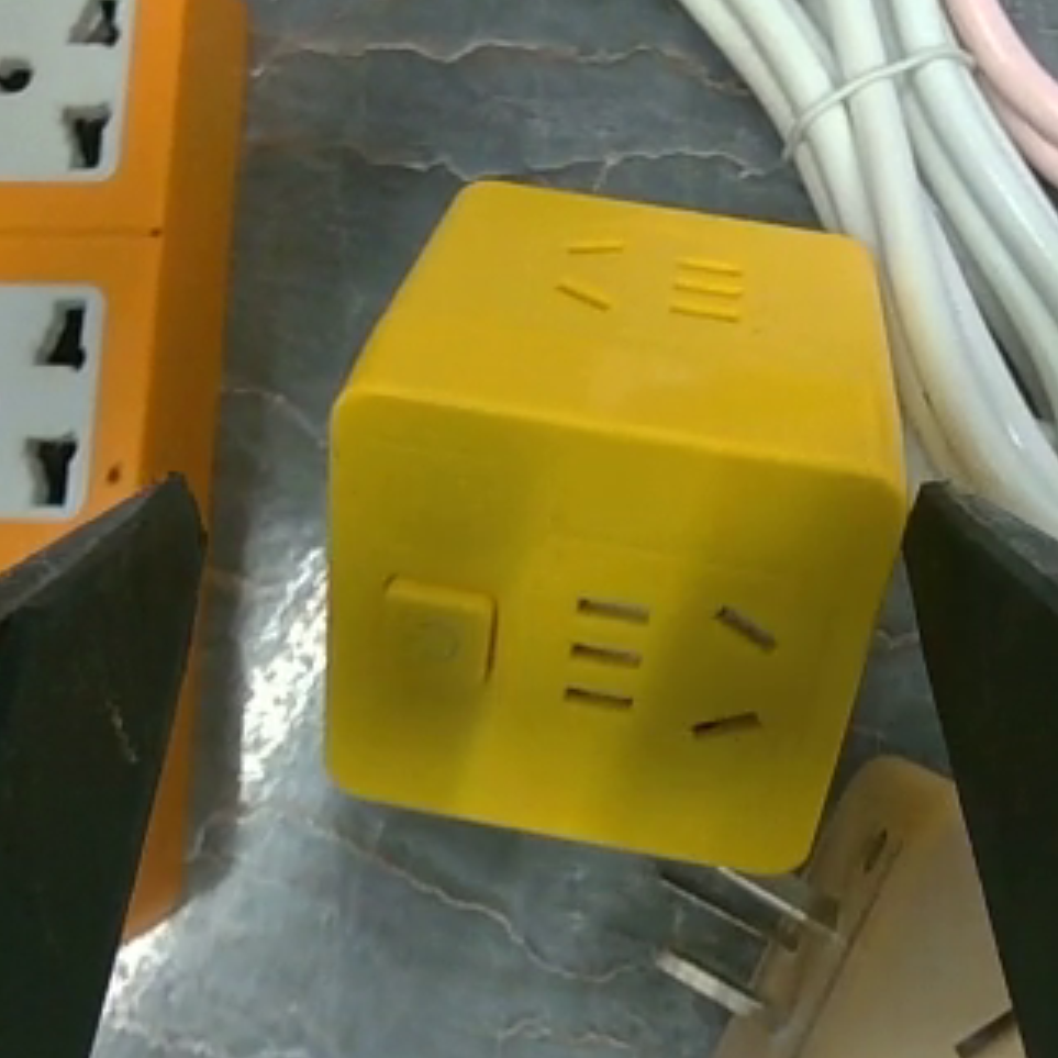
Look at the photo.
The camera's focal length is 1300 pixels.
Which object has less sideways clearance from the picture's right border, the yellow cube socket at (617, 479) or the beige adapter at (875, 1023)? The beige adapter.
A graduated filter darkens the photo progressively toward its bottom edge. Which of the beige adapter or the yellow cube socket gets darkened more? The beige adapter.
Someone behind the camera has a finger on the yellow cube socket. Should I tell them to slide it right or left to reach the beige adapter? Right.
